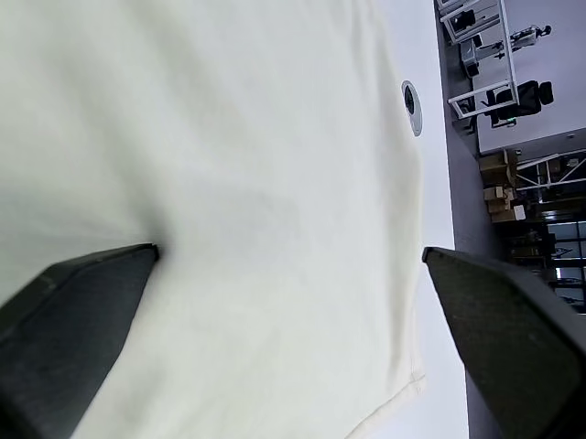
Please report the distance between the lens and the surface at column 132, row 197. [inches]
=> 3.6 inches
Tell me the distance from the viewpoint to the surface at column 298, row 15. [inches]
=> 6.4 inches
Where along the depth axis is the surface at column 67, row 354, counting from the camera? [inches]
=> 2.5 inches
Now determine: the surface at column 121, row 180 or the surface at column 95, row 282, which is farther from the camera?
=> the surface at column 121, row 180
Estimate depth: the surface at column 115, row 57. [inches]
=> 3.5 inches
